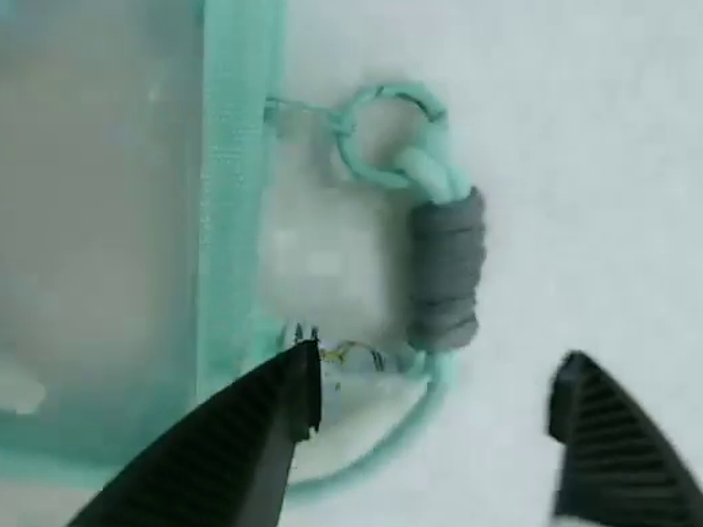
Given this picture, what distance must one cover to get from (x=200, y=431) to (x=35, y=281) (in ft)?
0.368

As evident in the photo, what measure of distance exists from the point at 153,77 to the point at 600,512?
15.5 centimetres

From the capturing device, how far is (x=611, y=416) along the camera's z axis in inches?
4.13

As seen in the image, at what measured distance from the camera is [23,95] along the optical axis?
0.175 metres

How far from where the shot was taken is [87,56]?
17.3cm

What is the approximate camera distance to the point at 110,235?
186 millimetres

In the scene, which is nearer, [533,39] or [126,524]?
[126,524]

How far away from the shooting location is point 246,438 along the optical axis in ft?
0.346

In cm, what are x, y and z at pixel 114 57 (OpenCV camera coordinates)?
(-6.7, -5.8, 17.3)

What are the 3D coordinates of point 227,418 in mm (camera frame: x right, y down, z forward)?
(-23, 28, 111)

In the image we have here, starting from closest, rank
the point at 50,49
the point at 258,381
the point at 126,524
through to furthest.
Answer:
1. the point at 126,524
2. the point at 258,381
3. the point at 50,49

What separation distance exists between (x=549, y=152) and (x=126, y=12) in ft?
0.418

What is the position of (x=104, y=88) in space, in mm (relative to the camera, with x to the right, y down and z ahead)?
(-70, -50, 175)

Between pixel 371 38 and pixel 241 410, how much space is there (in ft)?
0.371

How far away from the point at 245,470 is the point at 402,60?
4.92 inches

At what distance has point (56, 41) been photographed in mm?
172

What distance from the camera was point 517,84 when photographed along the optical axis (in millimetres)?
179

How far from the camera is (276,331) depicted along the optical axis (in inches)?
7.66

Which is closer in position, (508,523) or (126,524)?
(126,524)

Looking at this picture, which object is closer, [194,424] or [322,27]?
[194,424]

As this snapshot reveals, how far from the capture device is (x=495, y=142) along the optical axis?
7.20 inches

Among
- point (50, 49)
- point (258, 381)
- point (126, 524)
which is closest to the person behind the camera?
point (126, 524)
